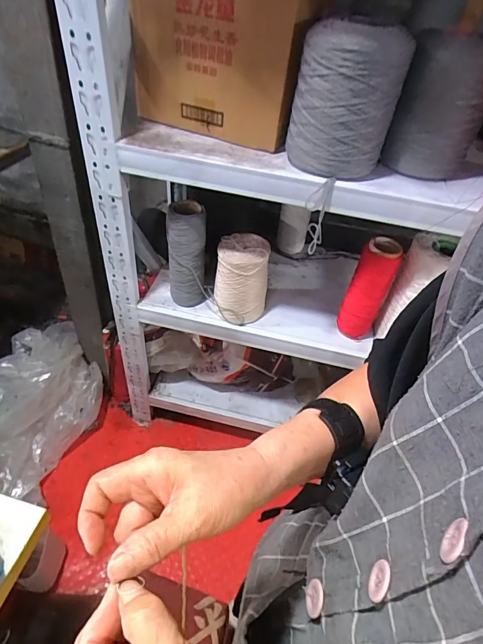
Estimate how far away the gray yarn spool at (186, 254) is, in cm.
105.9
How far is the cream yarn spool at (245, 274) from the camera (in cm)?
107.7
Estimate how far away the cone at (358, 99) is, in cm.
72.3
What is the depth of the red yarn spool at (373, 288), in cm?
102.5
